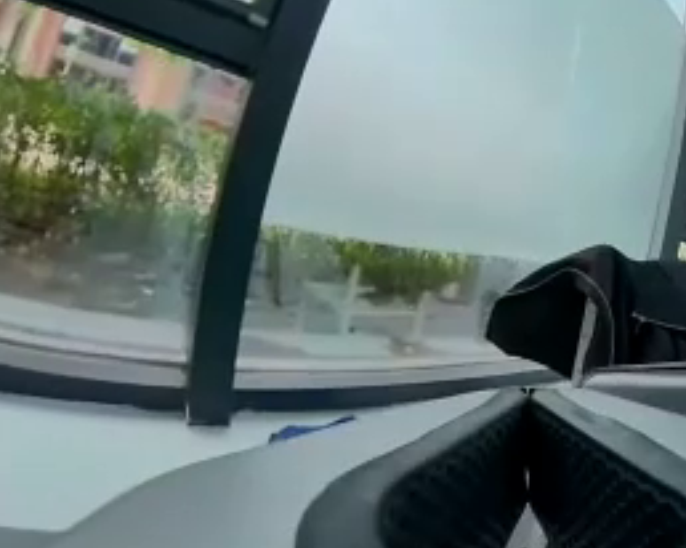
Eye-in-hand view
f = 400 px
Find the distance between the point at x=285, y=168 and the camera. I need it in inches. 31.3in
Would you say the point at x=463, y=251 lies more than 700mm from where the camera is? yes
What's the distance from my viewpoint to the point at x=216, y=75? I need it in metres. 0.703m
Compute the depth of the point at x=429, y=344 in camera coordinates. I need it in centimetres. 104.9cm
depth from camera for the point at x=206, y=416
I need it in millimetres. 767mm
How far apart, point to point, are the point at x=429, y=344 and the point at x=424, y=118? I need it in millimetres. 571mm
